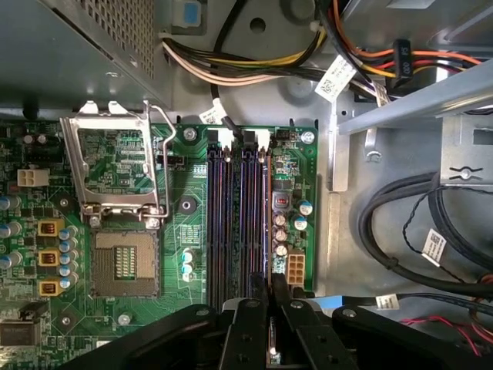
- If the robot visits the metal drive cage first and then the processor socket, which way does it travel between them, right or left?
- Left
- From the camera's view, to catch the metal drive cage before it topples sideways into the ram, put the support on its right or left side?
- Left
- In a 1x2 grid whose cells are indexed by decreasing x, which cell contains the processor socket, column 0 or column 1?
- Column 1
